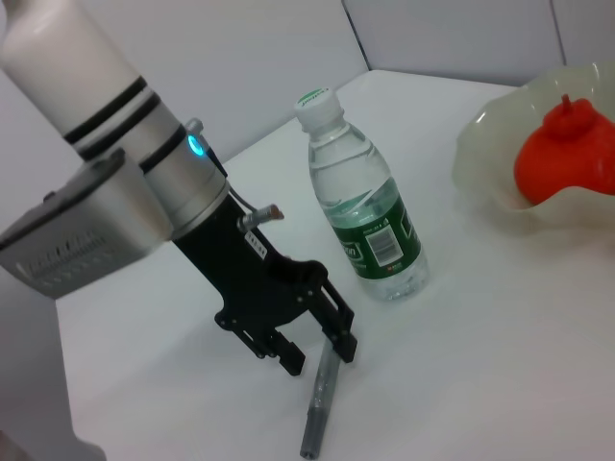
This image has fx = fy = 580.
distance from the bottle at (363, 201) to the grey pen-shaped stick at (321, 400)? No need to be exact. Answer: 6 in
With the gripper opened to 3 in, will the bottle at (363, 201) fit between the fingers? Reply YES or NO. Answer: YES
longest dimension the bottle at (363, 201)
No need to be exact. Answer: 7 in
